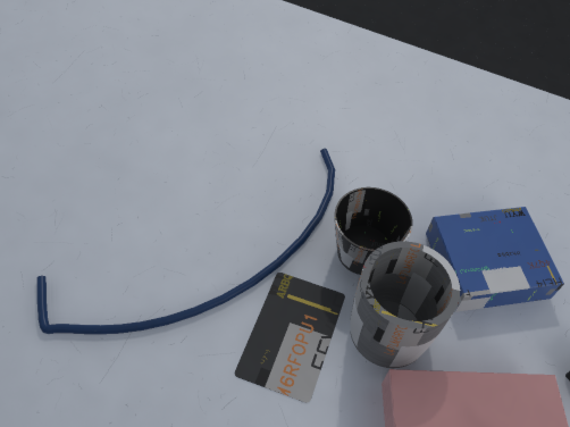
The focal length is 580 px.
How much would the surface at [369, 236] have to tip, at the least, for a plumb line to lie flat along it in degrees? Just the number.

90

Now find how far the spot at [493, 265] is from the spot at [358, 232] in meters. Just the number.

0.10

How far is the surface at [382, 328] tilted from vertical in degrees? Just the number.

0

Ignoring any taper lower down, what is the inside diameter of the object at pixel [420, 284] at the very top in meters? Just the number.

0.05

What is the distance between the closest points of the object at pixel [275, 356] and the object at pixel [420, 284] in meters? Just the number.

0.01

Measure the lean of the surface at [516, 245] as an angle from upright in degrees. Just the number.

90

